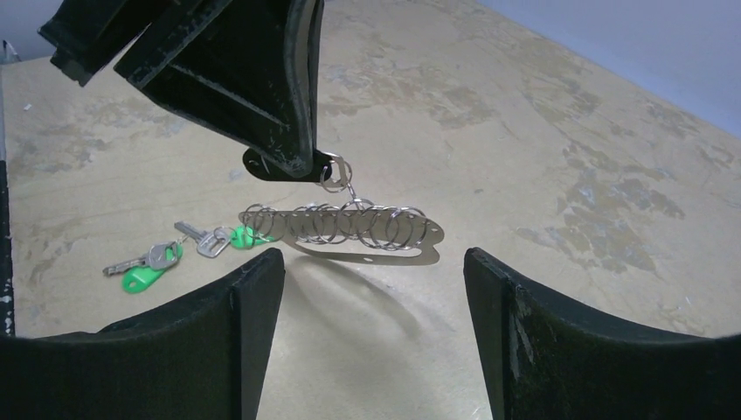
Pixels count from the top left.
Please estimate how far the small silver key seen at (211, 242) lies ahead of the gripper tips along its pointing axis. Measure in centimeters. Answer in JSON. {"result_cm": 9}
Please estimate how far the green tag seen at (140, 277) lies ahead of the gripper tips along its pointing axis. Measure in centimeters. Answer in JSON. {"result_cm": 6}
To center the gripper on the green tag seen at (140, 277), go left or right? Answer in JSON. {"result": "left"}
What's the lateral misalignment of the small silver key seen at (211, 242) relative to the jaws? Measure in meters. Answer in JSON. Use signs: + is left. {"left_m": 0.13}
